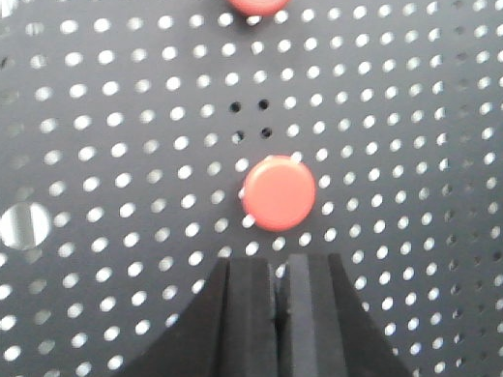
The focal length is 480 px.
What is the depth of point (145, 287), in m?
0.25
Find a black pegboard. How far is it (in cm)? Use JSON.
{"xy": [407, 72], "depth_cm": 28.5}
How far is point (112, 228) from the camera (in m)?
0.25
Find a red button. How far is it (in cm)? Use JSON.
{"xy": [281, 185], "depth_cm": 25.3}
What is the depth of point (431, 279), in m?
0.30
